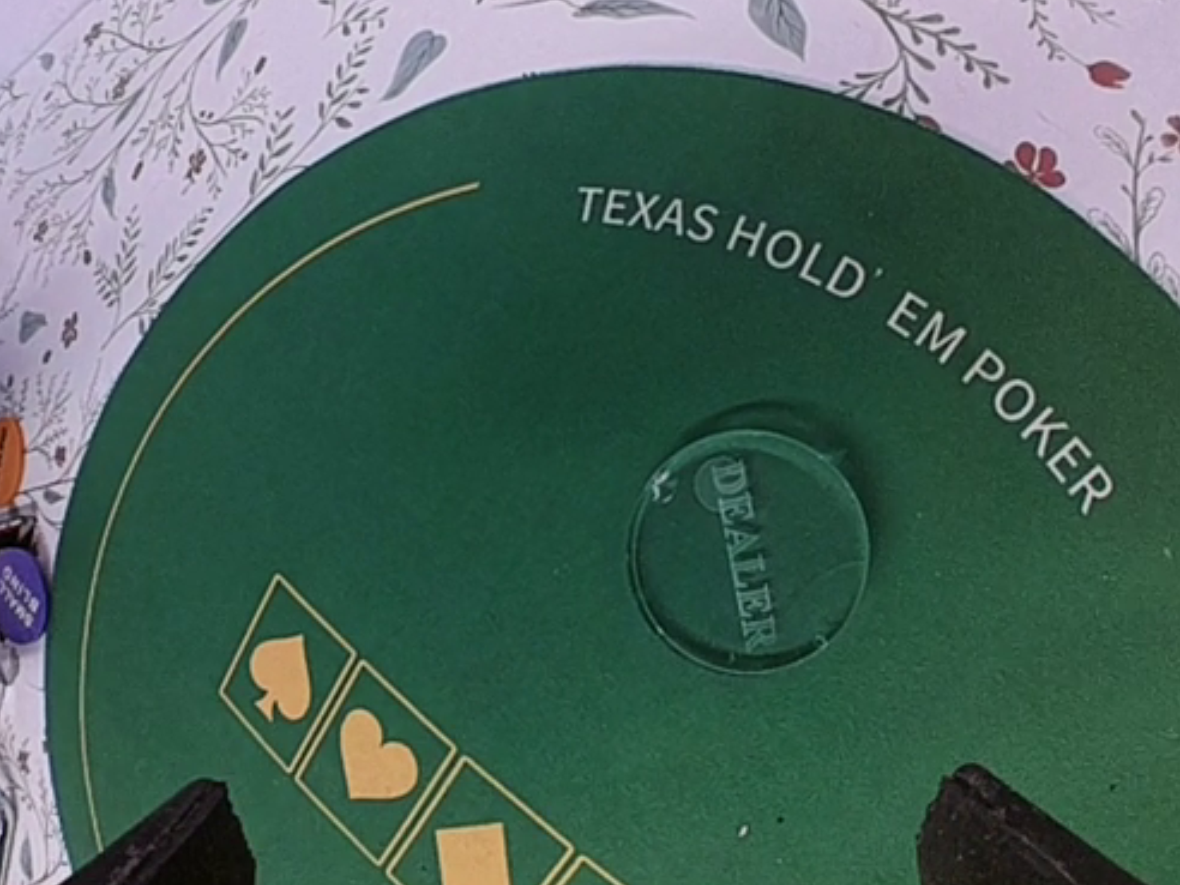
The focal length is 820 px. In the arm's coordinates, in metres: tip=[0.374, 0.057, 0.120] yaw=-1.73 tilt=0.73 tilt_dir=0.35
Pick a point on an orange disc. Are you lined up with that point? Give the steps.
Orange disc: at (8, 442)
Spot straight below the gripper: (763, 693)
Error right in the image ≈ -0.366 m
Error up in the image ≈ 0.090 m
Image right, in the arm's axes = (cos(yaw), sin(yaw)) = (cos(-1.73), sin(-1.73)) = (-0.159, -0.987)
Image up, in the arm's axes = (-sin(yaw), cos(yaw)) = (0.987, -0.159)
Move = error right × image right + error up × image up = -0.366 × (-0.159, -0.987) + 0.090 × (0.987, -0.159) = (0.147, 0.347) m
New position = tip + move = (0.374, 0.057) + (0.147, 0.347) = (0.521, 0.404) m
Length of the move = √(0.147² + 0.347²) = 0.377 m
Lined up (within 0.02 m)? 0.377 ≥ 0.02, so no
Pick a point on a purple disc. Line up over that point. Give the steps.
Purple disc: at (20, 591)
Spot straight below the gripper: (763, 693)
Error right in the image ≈ -0.336 m
Error up in the image ≈ 0.016 m
Image right, in the arm's axes = (cos(yaw), sin(yaw)) = (cos(-1.73), sin(-1.73)) = (-0.159, -0.987)
Image up, in the arm's axes = (-sin(yaw), cos(yaw)) = (0.987, -0.159)
Move = error right × image right + error up × image up = -0.336 × (-0.159, -0.987) + 0.016 × (0.987, -0.159) = (0.069, 0.329) m
New position = tip + move = (0.374, 0.057) + (0.069, 0.329) = (0.443, 0.386) m
Length of the move = √(0.069² + 0.329²) = 0.336 m
Lined up before moving (within 0.02 m)? 0.336 ≥ 0.02, so no
